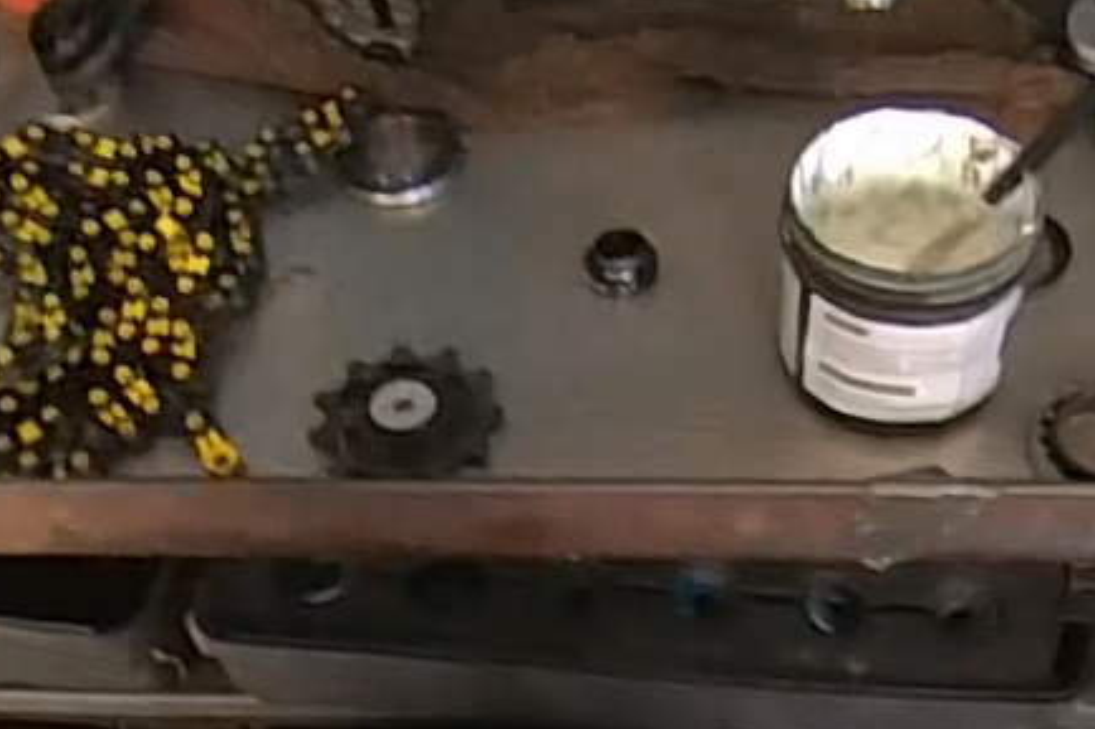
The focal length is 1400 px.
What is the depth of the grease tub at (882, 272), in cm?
31.2
